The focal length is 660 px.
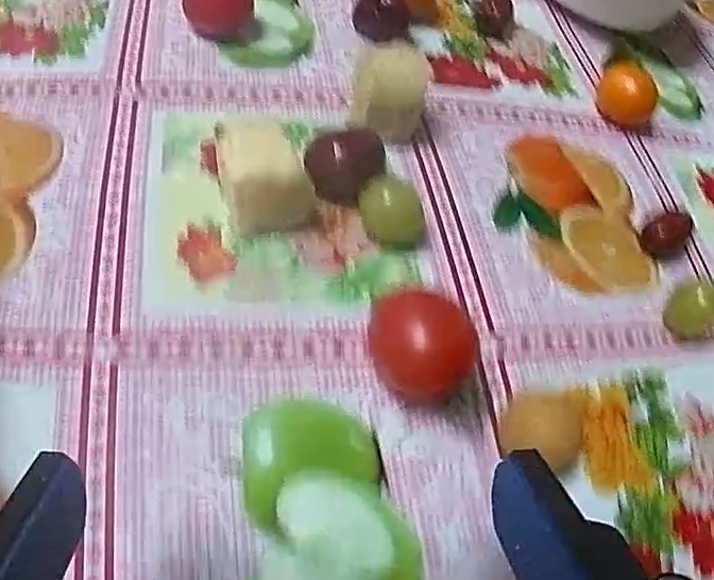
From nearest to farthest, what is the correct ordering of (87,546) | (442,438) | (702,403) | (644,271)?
1. (87,546)
2. (442,438)
3. (702,403)
4. (644,271)

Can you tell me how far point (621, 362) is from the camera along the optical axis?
0.738 feet

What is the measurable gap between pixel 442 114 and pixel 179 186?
125 mm

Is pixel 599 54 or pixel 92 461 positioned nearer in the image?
pixel 92 461

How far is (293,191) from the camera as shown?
20.8cm

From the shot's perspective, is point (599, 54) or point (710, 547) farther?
point (599, 54)

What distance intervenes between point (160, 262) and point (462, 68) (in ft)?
0.613

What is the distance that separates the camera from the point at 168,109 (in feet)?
0.814

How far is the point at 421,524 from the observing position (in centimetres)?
17.4

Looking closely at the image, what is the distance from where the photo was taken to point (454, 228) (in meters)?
0.245

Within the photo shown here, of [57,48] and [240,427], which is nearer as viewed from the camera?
[240,427]

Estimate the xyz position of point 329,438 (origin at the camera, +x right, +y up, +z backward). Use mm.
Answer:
(-7, -42, -184)

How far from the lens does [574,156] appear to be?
29.0 centimetres

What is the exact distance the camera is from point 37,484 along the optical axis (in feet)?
0.303

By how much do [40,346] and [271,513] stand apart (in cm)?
8.4

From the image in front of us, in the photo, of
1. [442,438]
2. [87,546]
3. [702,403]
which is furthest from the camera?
[702,403]

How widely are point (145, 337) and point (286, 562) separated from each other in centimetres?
7.9

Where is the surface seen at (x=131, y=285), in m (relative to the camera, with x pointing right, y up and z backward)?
(-0.071, 0.002, -0.199)

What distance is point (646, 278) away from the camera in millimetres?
254

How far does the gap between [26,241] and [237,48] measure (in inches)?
5.43

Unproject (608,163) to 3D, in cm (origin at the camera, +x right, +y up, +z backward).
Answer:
(12.1, 6.0, -29.3)

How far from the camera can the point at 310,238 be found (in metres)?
0.226

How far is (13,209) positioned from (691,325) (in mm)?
253
